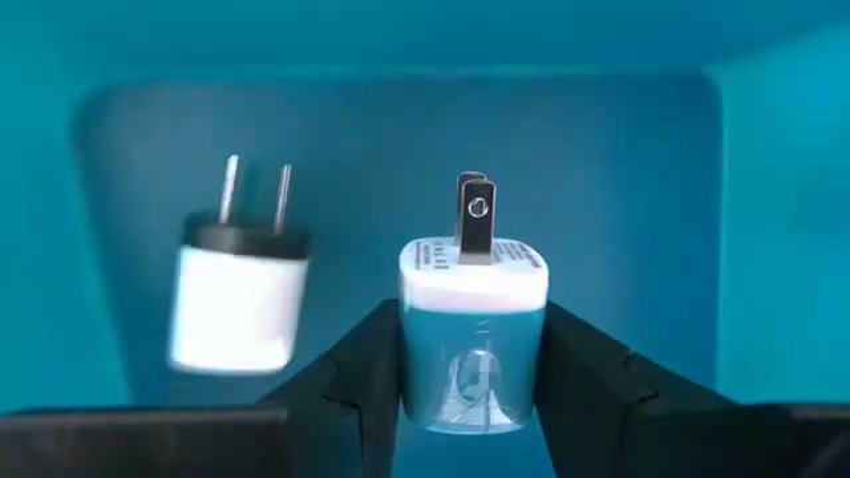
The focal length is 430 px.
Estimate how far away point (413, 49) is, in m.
0.115
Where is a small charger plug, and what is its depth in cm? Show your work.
Location: (243, 260)
Endpoints: (180, 260), (306, 275)
Apparent size = sqrt((306 - 180)^2 + (275 - 260)^2) = 127 px
Real size ≈ 3.3 cm
Distance = focal length * real size / apparent size = 430 * 3.3 / 127 = 11.2 cm
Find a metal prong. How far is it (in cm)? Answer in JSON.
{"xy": [287, 167], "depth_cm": 12.3}
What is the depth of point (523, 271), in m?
0.083
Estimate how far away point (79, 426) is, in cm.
3.5
